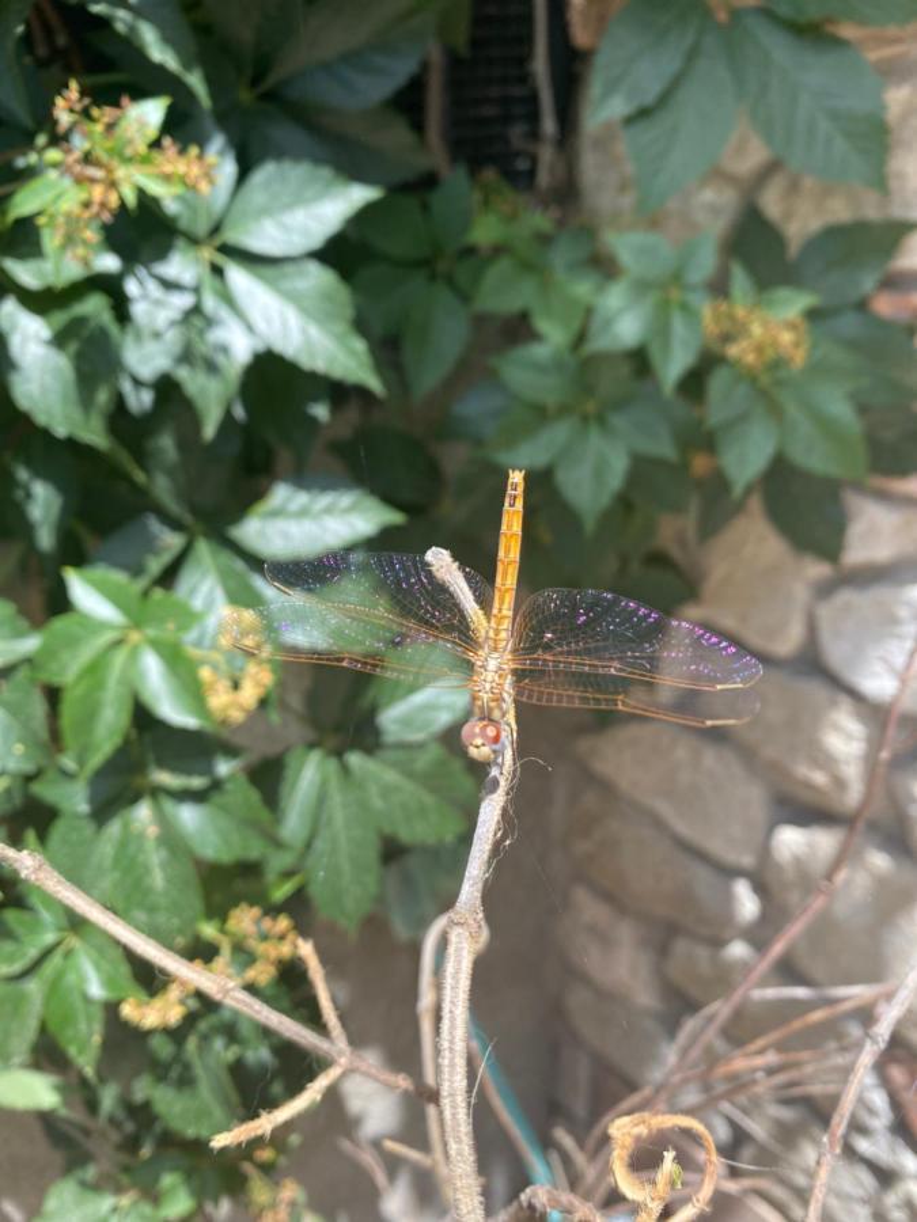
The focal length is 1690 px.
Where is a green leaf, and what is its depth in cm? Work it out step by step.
Position in the image: (685, 122)
Edges: (643, 211), (724, 34)
Size in pixels = sqrt((724 - 643)^2 + (211 - 34)^2) = 195 px
True size: about 7.7 cm
Distance from the camera = focal length * true size / size in pixels = 1690 * 7.7 / 195 = 66.7 cm
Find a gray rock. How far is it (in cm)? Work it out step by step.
Position in the image: (658, 872)
Edges: (578, 822), (749, 925)
Size in pixels = sqrt((749 - 578)^2 + (925 - 822)^2) = 200 px
True size: about 10.0 cm
Distance from the camera = focal length * true size / size in pixels = 1690 * 10.0 / 200 = 84.5 cm
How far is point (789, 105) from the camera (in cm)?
66.6
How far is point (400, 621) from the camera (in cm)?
46.1
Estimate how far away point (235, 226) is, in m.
0.599
